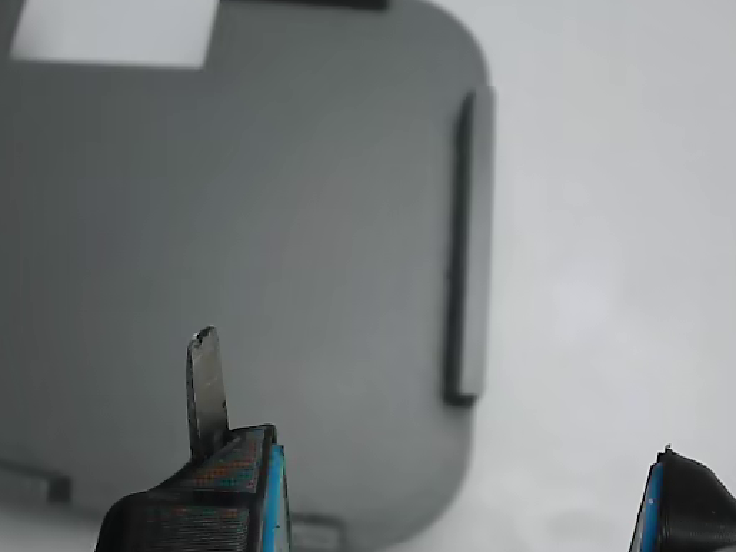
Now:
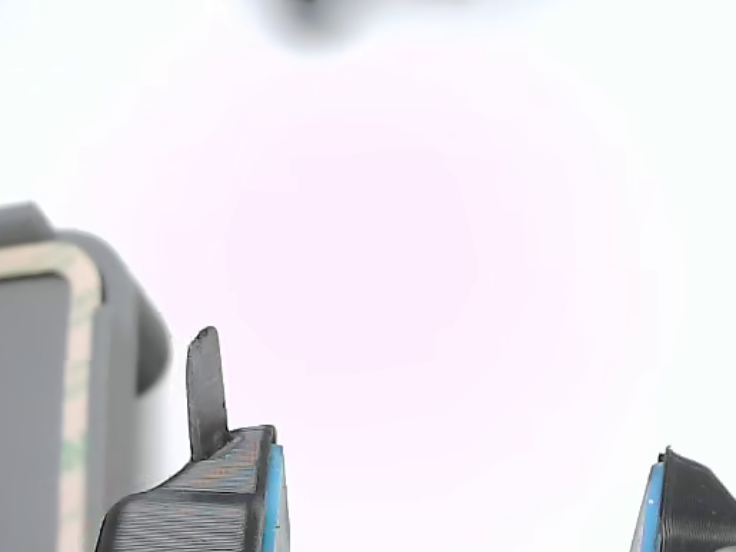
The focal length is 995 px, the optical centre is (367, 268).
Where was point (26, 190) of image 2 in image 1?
out of view
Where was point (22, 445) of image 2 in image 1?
[337, 236]
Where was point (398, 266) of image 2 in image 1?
[716, 119]
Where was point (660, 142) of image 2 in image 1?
out of view
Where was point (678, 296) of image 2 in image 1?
out of view
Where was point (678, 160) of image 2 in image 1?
out of view
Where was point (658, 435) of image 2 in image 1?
out of view
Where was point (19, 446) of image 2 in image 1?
[333, 237]
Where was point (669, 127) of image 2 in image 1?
out of view
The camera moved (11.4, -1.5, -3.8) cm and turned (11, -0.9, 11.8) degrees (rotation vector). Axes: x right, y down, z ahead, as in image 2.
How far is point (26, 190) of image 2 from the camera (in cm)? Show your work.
Same point in image 1: out of view, so can't triangulate
Depth by eye: about 41.3 cm
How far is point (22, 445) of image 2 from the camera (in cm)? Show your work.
Same point in image 1: (337, 236)
Lens distortion: too large to triangulate
Depth by eye: about 30.2 cm
